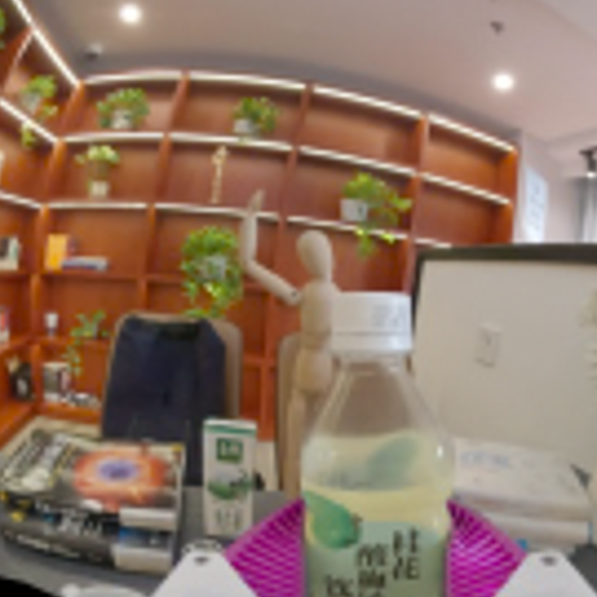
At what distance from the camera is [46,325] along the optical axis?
7.394 ft

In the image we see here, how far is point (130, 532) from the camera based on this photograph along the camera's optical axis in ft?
0.976

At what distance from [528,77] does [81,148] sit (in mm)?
2885

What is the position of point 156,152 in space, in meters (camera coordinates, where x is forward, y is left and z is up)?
(2.238, 0.937, 0.942)

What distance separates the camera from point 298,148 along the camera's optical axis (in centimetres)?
217.4

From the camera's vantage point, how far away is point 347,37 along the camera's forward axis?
1.849m

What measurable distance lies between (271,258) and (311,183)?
0.533m

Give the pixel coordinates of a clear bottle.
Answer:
(378,515)

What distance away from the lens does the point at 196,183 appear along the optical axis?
229.0 centimetres

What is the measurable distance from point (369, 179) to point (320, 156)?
34.4 cm

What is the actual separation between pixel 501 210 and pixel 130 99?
8.744 feet

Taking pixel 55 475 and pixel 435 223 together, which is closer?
pixel 55 475

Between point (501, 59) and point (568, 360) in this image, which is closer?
point (568, 360)

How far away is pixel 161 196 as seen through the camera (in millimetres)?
2229

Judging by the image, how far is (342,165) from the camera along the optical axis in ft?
7.787

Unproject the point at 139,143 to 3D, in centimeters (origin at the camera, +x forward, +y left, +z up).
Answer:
(220.4, 106.6, 101.1)

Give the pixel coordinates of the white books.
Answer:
(537, 515)

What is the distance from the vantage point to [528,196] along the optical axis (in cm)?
82.2

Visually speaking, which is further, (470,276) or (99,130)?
(99,130)
